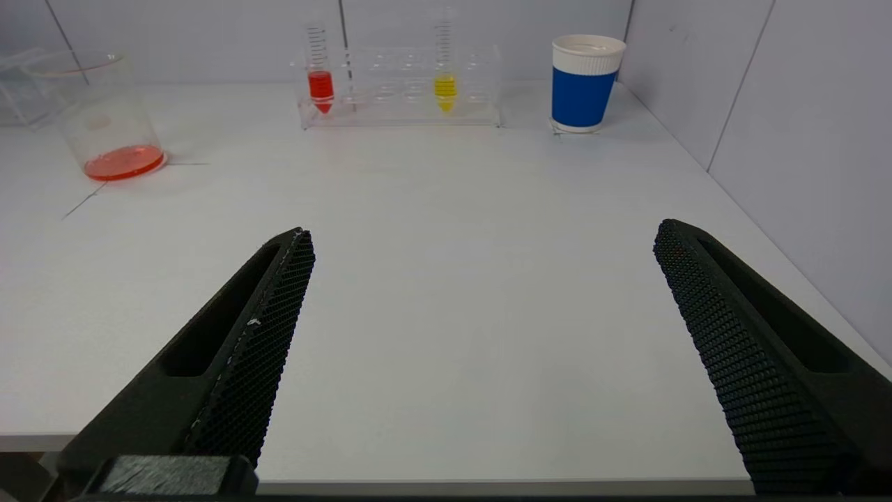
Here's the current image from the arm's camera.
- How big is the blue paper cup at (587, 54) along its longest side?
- 11.1 cm.
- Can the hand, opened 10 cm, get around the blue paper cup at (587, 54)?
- Yes.
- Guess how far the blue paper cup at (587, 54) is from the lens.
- 45.4 cm.
